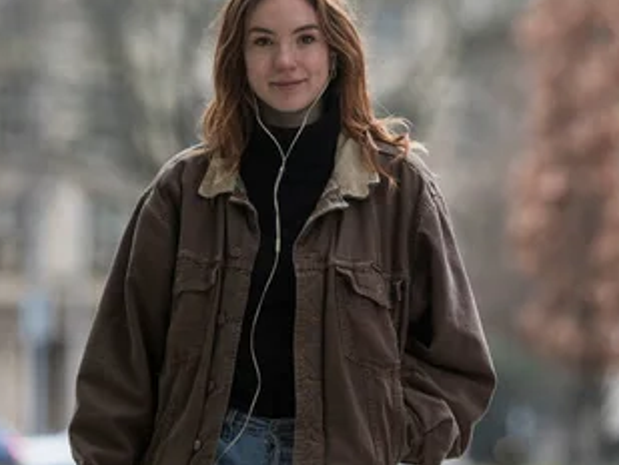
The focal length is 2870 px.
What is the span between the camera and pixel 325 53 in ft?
16.2

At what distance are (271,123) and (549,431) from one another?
74.0m

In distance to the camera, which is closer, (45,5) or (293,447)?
(293,447)

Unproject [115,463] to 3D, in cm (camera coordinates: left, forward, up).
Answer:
(33, 485, -39)

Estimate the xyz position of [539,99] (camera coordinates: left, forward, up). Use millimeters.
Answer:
(-3187, 39590, 1842)

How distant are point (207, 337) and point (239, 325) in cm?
6

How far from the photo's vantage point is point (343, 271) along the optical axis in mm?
4819

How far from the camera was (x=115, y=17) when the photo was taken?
47.5 meters

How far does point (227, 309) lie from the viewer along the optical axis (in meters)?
4.82

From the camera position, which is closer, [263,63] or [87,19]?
[263,63]

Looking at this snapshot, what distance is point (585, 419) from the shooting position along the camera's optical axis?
121 ft

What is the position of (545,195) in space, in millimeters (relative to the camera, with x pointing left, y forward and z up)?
(-3159, 38275, 495)

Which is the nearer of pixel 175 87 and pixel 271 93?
pixel 271 93

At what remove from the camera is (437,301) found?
16.2ft

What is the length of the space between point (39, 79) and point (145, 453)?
49886 millimetres

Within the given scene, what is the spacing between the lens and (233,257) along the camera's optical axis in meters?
4.84

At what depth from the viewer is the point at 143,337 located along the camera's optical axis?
4.91 metres

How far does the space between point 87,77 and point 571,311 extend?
2222 cm

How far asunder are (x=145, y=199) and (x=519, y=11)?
52139mm

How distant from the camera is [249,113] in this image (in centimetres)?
501

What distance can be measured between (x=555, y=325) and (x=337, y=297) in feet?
110

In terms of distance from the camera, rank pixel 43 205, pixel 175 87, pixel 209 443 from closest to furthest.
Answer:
pixel 209 443, pixel 175 87, pixel 43 205

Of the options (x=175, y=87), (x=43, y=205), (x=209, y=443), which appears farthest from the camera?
(x=43, y=205)
